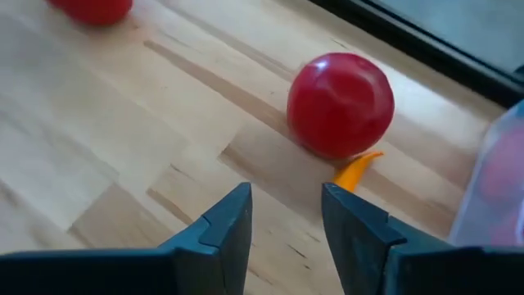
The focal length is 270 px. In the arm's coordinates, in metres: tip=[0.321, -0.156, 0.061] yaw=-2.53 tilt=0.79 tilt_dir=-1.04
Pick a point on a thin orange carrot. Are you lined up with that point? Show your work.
Thin orange carrot: at (357, 170)
Spot straight below the gripper: (274, 222)
Gap right in the picture: about 0.058 m
Gap up in the picture: about 0.035 m
Picture right, in the arm's axes = (cos(yaw), sin(yaw)) = (cos(-2.53), sin(-2.53)) = (-0.819, -0.574)
Picture up, in the arm's axes = (-sin(yaw), cos(yaw)) = (0.574, -0.819)
Move = gap right * picture right + gap up * picture up = 0.058 * (-0.819, -0.574) + 0.035 * (0.574, -0.819) = (-0.027, -0.062) m
Goal = tip + move = (0.321, -0.156) + (-0.027, -0.062) = (0.294, -0.218) m
Distance to move = sqrt((-0.027)^2 + (-0.062)^2) = 0.068 m
Lined up (within 0.02 m)? 0.068 >= 0.02, so no
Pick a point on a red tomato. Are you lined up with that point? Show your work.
Red tomato: at (340, 102)
Spot straight below the gripper: (274, 222)
Gap right in the picture: about 0.033 m
Gap up in the picture: about 0.059 m
Picture right, in the arm's axes = (cos(yaw), sin(yaw)) = (cos(-2.53), sin(-2.53)) = (-0.819, -0.574)
Picture up, in the arm's axes = (-sin(yaw), cos(yaw)) = (0.574, -0.819)
Move = gap right * picture right + gap up * picture up = 0.033 * (-0.819, -0.574) + 0.059 * (0.574, -0.819) = (0.007, -0.067) m
Goal = tip + move = (0.321, -0.156) + (0.007, -0.067) = (0.328, -0.223) m
Distance to move = sqrt(0.007^2 + (-0.067)^2) = 0.067 m
Lined up (within 0.02 m)? 0.067 >= 0.02, so no
